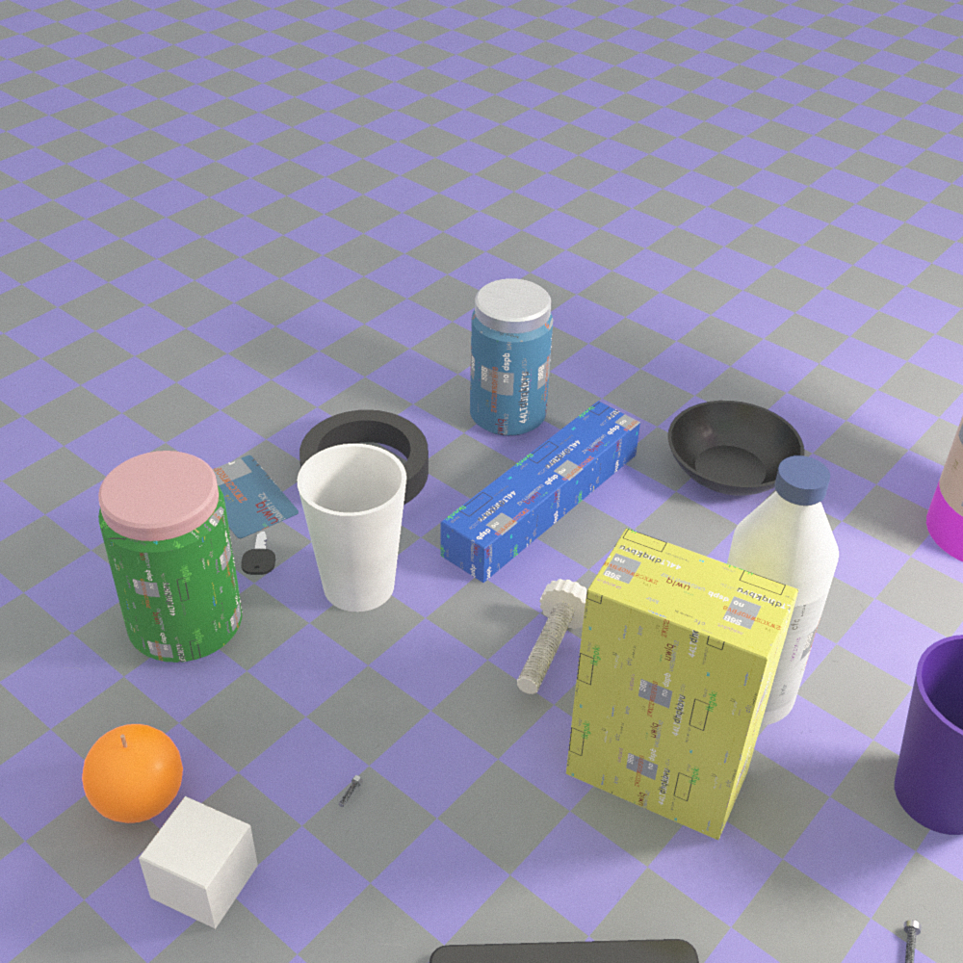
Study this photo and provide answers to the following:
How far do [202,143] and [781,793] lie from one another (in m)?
1.028

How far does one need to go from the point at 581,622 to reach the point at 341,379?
358mm

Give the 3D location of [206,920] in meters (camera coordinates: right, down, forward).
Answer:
(-0.159, 0.254, 0.710)

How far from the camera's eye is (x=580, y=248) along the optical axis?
1287 millimetres

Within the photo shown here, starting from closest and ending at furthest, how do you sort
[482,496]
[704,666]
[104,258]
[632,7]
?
[704,666], [482,496], [104,258], [632,7]

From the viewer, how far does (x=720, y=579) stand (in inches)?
27.21

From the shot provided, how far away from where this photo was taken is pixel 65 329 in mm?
1158

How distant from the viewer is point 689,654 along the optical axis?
0.675 m

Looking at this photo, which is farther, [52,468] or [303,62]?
[303,62]

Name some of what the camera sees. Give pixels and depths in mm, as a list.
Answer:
- card [251, 497]: 989 mm
- jar [170, 555]: 786 mm

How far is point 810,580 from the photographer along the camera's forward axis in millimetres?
739

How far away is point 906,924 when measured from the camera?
717mm

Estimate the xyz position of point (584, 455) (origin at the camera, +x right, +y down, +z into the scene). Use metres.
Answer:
(0.082, -0.020, 0.979)

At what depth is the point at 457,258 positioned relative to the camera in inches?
49.92

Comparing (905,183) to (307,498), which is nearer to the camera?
(307,498)

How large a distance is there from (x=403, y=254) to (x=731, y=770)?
722 mm

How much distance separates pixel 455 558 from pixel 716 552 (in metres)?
0.204

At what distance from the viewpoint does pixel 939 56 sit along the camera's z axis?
1685 millimetres
